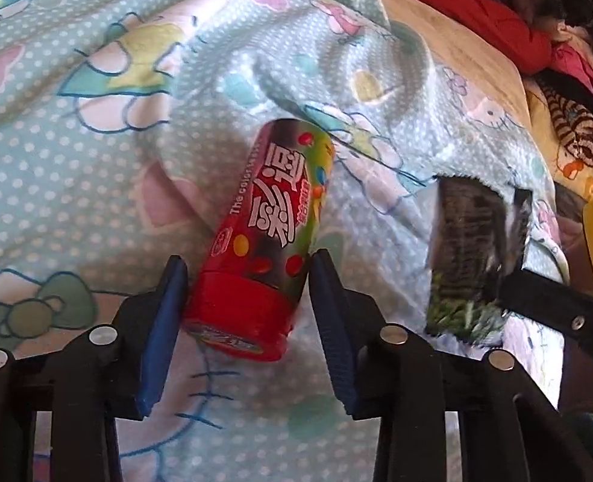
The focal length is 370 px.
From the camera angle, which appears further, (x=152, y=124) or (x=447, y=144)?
(x=447, y=144)

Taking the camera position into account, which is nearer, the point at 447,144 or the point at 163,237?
the point at 163,237

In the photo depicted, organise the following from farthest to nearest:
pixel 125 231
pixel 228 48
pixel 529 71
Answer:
1. pixel 529 71
2. pixel 228 48
3. pixel 125 231

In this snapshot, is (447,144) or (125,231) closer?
(125,231)

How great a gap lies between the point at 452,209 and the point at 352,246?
0.048m

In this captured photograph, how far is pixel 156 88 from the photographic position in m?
0.137

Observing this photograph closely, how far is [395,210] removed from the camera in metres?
0.191

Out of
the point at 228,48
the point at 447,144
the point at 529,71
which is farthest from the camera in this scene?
the point at 529,71

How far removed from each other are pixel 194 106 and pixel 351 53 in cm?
15.3

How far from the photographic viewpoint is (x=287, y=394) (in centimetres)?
11.9

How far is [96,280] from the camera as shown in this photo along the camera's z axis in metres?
0.110

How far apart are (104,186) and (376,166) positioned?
0.484 feet

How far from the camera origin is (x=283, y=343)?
11.2cm

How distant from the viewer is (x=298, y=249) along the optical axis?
12.1cm

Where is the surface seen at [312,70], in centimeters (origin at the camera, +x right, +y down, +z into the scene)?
(1.3, -11.2, 23.0)

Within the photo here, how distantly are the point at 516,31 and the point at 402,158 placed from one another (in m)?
0.725

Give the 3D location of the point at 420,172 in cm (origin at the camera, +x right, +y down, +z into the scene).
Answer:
(7.9, -4.0, 22.2)

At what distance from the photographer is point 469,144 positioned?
0.272 meters

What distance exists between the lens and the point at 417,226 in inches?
7.55

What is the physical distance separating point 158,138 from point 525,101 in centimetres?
63.7

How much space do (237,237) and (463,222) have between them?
97 millimetres

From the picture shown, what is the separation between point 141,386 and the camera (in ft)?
0.219

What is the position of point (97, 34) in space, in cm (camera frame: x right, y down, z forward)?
(-9.7, -10.0, 14.2)
